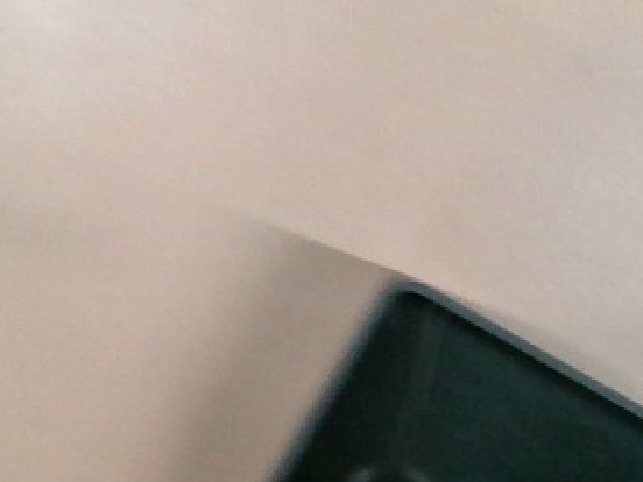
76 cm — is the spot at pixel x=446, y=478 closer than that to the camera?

Yep.

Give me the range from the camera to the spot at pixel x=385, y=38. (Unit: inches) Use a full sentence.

From where the picture was taken, the spot at pixel x=385, y=38 is about 18.5 in away.

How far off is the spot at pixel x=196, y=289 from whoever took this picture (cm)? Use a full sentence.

The spot at pixel x=196, y=289 lies at roughly 48.8 cm from the camera.

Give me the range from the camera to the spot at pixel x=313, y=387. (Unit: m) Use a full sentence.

The spot at pixel x=313, y=387 is at a depth of 0.491 m.

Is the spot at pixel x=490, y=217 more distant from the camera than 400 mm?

Yep.

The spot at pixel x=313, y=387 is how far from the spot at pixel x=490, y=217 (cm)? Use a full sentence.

The vector from the spot at pixel x=490, y=217 to the spot at pixel x=313, y=387 has a length of 13.0 cm.

